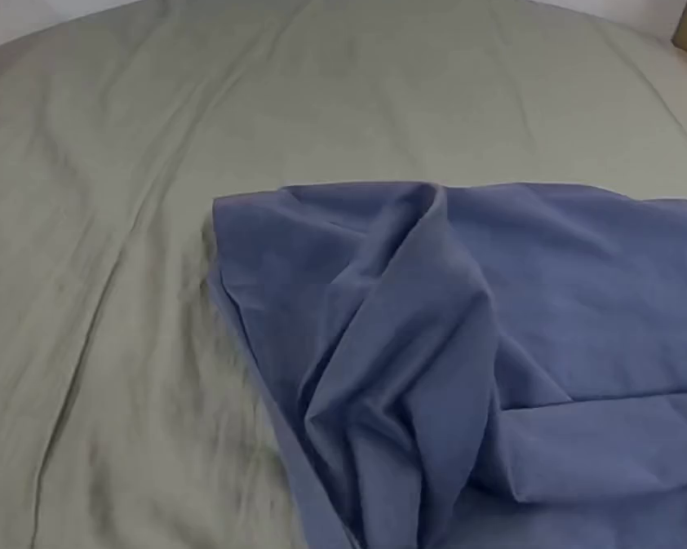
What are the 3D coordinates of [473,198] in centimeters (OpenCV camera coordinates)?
(7.5, -4.6, 26.5)

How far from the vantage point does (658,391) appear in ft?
0.641

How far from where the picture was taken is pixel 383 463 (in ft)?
0.496

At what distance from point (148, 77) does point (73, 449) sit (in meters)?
0.413

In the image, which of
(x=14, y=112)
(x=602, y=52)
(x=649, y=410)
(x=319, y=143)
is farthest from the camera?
(x=602, y=52)

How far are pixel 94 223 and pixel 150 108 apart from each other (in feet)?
0.539

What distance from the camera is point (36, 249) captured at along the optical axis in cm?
28.1

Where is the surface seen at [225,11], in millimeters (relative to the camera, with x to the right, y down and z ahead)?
(-174, -400, 625)

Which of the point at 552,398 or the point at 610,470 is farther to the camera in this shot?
the point at 552,398

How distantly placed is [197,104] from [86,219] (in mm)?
162

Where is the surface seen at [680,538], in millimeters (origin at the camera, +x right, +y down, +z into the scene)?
(148, 106, 142)

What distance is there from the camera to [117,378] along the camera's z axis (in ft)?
0.695

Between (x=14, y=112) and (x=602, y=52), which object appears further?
(x=602, y=52)

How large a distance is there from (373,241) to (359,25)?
0.458 m

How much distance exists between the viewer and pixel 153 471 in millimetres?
180

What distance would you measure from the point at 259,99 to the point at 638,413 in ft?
1.240

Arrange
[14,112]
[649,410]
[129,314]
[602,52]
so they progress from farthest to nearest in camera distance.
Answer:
[602,52] → [14,112] → [129,314] → [649,410]

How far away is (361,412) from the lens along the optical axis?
0.164 meters

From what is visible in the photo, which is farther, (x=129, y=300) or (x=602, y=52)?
(x=602, y=52)

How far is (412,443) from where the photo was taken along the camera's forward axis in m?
0.156

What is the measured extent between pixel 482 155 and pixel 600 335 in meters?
0.183

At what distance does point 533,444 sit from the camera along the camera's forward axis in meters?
0.164

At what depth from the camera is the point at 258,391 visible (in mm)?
205
